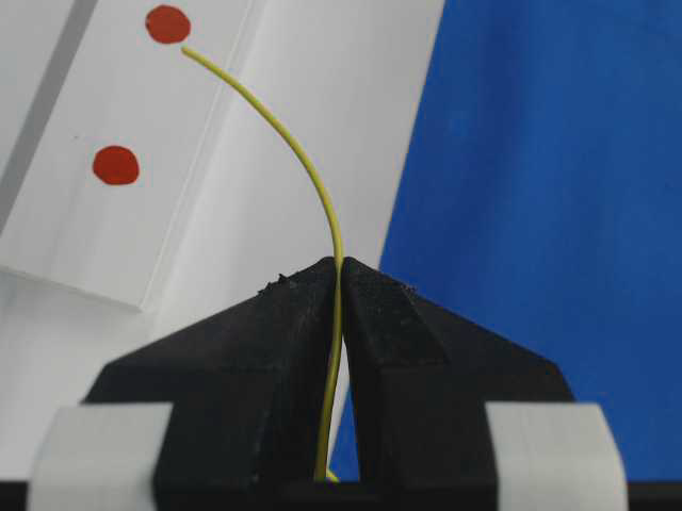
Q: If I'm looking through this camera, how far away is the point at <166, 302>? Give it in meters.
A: Roughly 0.264 m from the viewpoint.
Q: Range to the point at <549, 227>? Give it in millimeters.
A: Roughly 319 mm from the viewpoint.
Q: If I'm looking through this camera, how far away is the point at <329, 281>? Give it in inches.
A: Its depth is about 5.7 in.
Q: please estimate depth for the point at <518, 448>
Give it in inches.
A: Looks like 2.5 in.
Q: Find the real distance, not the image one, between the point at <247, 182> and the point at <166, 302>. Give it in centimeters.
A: That's roughly 6.0 cm.
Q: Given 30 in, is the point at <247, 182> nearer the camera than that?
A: Yes.
